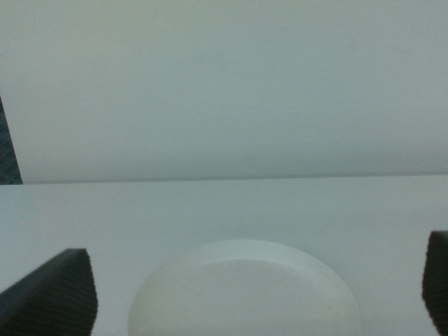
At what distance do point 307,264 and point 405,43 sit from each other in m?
0.355

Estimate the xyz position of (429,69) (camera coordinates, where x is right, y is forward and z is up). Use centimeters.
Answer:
(29.5, 59.5, 14.1)

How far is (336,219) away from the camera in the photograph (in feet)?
1.670

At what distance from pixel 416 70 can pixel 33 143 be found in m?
0.562

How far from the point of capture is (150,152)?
64.2 cm

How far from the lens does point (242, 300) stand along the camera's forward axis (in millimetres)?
389

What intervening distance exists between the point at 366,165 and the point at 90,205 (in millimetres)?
416

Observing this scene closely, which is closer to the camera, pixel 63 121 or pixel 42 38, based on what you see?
pixel 42 38

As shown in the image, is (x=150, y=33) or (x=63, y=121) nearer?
(x=150, y=33)

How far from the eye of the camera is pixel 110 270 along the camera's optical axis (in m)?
0.436

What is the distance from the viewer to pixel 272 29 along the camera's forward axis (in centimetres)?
56.4

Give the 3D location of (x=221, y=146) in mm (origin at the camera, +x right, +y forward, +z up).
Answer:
(-3, 641, 33)

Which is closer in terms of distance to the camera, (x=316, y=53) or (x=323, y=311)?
(x=323, y=311)

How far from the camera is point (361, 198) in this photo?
551 millimetres

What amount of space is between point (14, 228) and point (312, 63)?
1.427ft

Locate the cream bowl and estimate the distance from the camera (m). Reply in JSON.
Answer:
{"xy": [242, 289], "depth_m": 0.403}

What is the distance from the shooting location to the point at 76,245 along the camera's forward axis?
47.6 centimetres

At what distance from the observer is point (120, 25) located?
0.558m
